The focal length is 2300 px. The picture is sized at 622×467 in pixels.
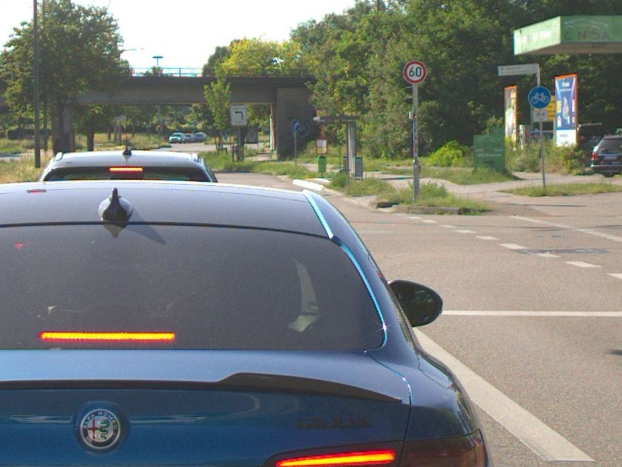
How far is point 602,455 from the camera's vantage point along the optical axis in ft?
38.4

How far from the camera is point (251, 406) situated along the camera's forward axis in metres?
4.56

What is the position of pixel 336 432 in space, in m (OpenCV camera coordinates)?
(0.05, 0.40, 4.65)

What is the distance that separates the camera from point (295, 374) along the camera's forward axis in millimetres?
4926

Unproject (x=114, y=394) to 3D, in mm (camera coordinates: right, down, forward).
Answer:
(-400, 326, 4671)

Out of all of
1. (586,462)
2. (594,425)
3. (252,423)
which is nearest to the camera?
(252,423)

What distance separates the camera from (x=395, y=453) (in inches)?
183

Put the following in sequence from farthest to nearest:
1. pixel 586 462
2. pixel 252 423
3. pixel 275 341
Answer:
1. pixel 586 462
2. pixel 275 341
3. pixel 252 423

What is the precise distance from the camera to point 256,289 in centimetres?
506

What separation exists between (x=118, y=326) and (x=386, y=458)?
0.61 meters

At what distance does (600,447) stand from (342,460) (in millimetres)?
7522

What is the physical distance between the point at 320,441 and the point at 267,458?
114mm

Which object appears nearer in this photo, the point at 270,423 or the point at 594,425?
the point at 270,423

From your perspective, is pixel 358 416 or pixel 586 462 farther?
pixel 586 462

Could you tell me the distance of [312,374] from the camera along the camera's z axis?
16.2 feet

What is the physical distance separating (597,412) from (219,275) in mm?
8621

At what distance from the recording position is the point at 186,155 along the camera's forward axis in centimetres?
1634

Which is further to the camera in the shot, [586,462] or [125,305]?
[586,462]

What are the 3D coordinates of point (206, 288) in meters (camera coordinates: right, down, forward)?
(-0.23, 0.12, 4.99)

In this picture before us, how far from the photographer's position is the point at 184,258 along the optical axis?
17.1 feet

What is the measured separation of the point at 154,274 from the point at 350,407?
2.03 feet

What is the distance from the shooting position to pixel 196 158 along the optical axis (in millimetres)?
16260

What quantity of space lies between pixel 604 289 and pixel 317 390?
20.1m
